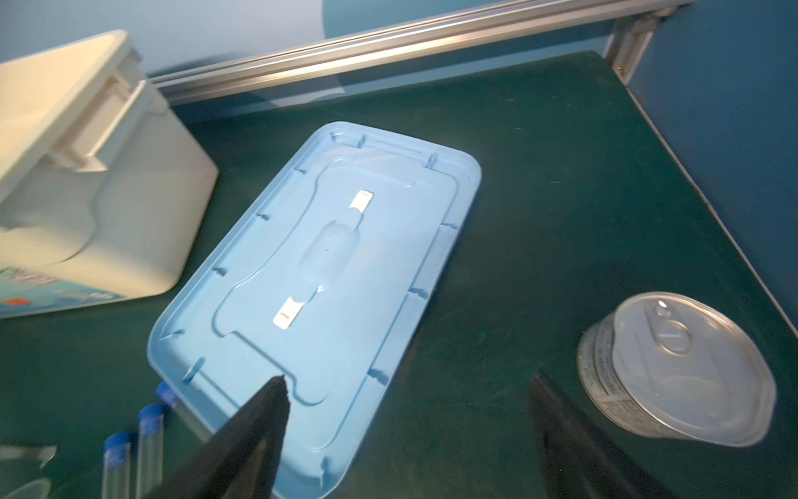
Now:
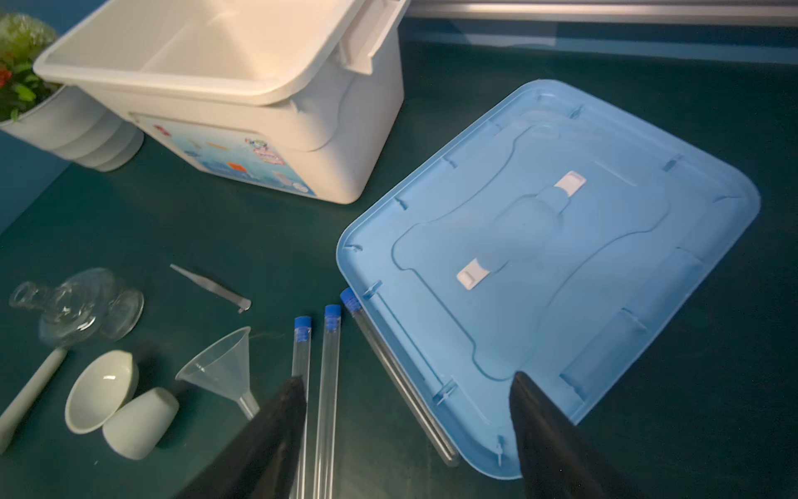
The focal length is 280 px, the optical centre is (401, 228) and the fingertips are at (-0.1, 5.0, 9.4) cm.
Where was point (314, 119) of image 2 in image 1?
[46, 229]
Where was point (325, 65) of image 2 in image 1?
[37, 177]
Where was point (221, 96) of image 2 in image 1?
out of view
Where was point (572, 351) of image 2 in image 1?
[375, 345]
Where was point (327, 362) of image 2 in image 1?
[144, 473]
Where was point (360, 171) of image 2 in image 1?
[169, 255]
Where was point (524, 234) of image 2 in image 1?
[329, 258]
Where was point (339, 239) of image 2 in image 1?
[152, 333]
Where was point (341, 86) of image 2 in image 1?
[88, 187]
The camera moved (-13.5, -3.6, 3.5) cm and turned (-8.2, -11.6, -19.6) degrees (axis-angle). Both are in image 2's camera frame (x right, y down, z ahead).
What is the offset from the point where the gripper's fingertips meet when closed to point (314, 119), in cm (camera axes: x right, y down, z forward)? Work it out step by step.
Same point in image 1: (46, 229)
Lens distortion: small
With the camera's turn undone = (46, 229) rotated by (8.2, 11.6, 19.6) degrees = (177, 101)
Shift in x = 177 − 314 = -137 px
Pixels from centre = 177 − 401 = -224 px
Depth = (focal length × move right − pixels from centre × move ahead) ÷ shift = (280 × (-13.5) − (-224) × 3.5) ÷ (-137) = (-3780 − (-784)) ÷ (-137) = -2996 ÷ (-137) = 21.9 cm
Right of the camera ≈ -6.8 cm
Down from the camera ≈ -7.9 cm
Offset = (right, down, depth) − fingertips = (-6.8, -7.9, 21.9) − (-0.1, 5.0, 9.4) = (-6.7, -12.9, 12.5) cm
If I closed now, would that point be between the fingertips? no
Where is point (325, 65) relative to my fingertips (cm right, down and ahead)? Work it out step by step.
Same point in image 1: (37, 177)
Lens distortion: small
With the camera's turn undone = (37, 177) rotated by (8.2, 11.6, 19.6) degrees = (179, 53)
Shift in x = 179 − 325 = -146 px
Pixels from centre = 179 − 401 = -222 px
Depth = (focal length × move right − pixels from centre × move ahead) ÷ shift = (280 × (-13.5) − (-222) × 3.5) ÷ (-146) = (-3780 − (-777)) ÷ (-146) = -3003 ÷ (-146) = 20.6 cm
Right of the camera ≈ -5.6 cm
Down from the camera ≈ -11.2 cm
Offset = (right, down, depth) − fingertips = (-5.6, -11.2, 20.6) − (-0.1, 5.0, 9.4) = (-5.5, -16.2, 11.2) cm
If I closed now, would that point be between the fingertips? no
